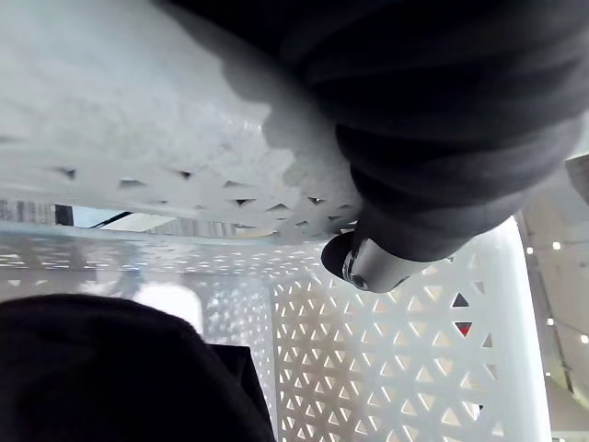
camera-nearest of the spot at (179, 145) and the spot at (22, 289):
the spot at (179, 145)
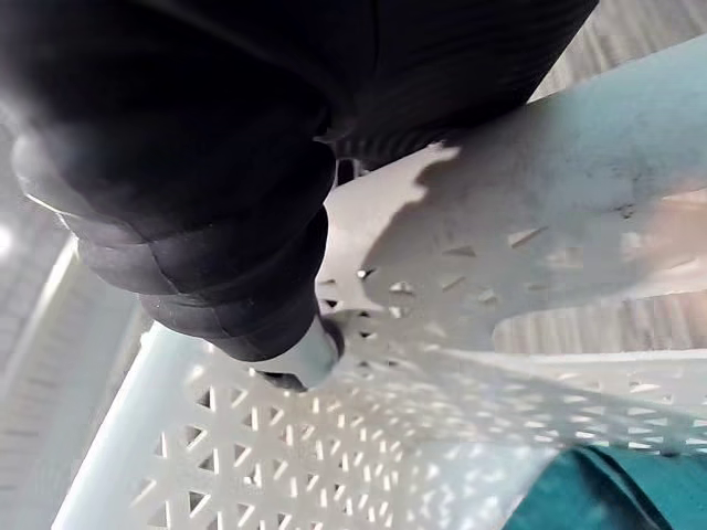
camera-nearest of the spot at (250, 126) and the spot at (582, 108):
the spot at (250, 126)
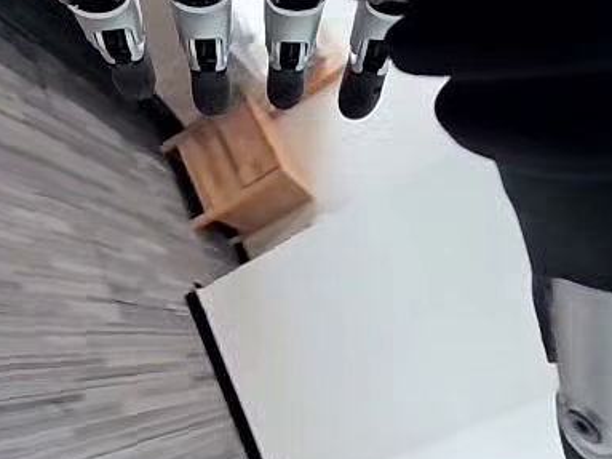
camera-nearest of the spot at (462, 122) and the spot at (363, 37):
the spot at (462, 122)
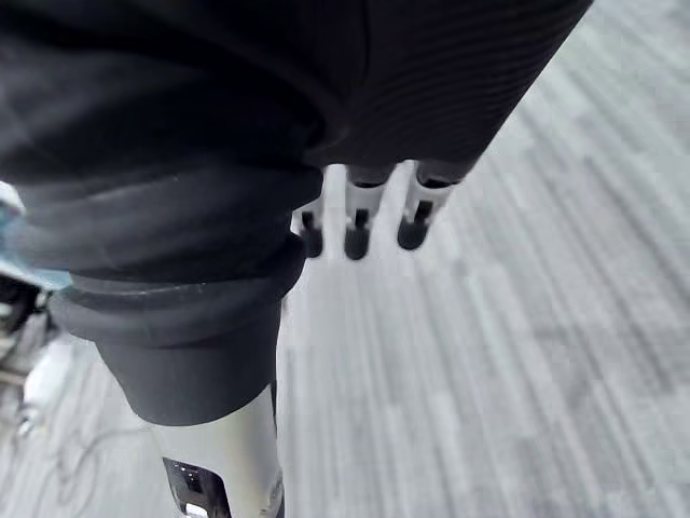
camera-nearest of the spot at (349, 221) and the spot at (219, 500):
the spot at (219, 500)
